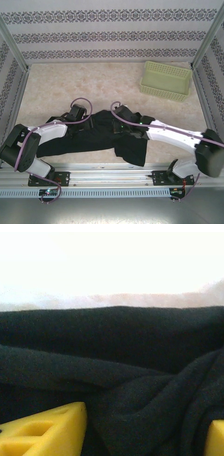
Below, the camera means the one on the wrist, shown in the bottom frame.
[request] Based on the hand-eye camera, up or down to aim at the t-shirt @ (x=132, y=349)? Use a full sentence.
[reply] Judging by the wrist camera, the tool tip reaches alignment with the t-shirt @ (x=132, y=349) by moving up.
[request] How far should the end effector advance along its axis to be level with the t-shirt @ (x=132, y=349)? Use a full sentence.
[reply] The approach depth from the fingertips to the t-shirt @ (x=132, y=349) is about 1.3 centimeters.
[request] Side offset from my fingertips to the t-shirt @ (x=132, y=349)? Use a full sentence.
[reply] I need to move sideways to line up with the t-shirt @ (x=132, y=349), and the move is 0.4 centimeters to the left.
